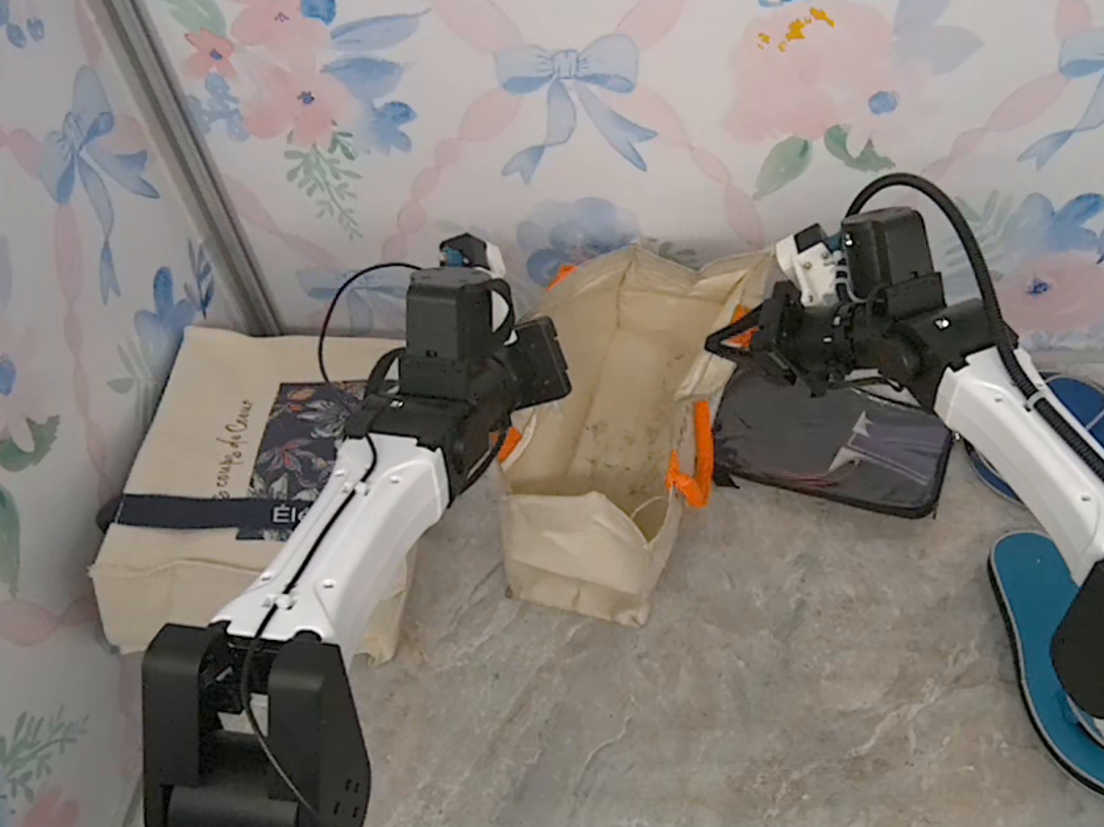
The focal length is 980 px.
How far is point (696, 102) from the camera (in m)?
1.008
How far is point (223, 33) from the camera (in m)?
0.943
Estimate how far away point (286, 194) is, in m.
1.079
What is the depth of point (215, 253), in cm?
109.9
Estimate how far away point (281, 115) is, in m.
1.006
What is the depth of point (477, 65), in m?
0.973
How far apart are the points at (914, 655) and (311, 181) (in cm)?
81.6
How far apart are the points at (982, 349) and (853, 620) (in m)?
0.387
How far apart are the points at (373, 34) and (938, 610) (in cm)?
79.9
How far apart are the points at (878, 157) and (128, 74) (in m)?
0.746
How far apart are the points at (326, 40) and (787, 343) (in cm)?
54.6
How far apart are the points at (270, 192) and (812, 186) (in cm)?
59.4
